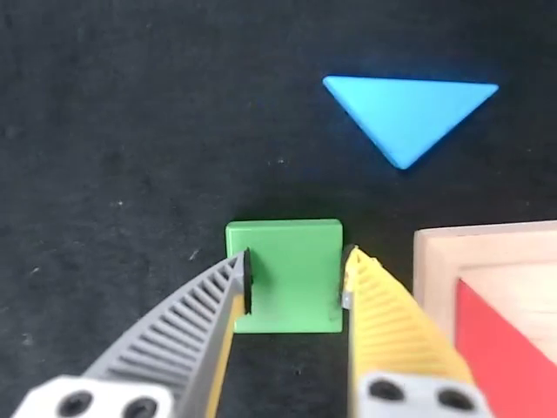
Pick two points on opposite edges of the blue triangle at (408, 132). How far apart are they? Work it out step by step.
True size ≈ 2.4 cm
Endpoints: (406, 168), (411, 80)
Size in pixels = sqrt((411 - 406)^2 + (168 - 80)^2) = 88 px
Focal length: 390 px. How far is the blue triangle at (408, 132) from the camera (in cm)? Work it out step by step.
Distance = focal length * true size / size in pixels = 390 * 2.4 / 88 = 10.6 cm
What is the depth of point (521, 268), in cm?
11.8
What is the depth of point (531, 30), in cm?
10.8
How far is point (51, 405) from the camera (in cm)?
6.7
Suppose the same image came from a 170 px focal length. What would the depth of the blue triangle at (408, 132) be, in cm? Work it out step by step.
Distance = focal length * true size / size in pixels = 170 * 2.4 / 88 = 4.6 cm
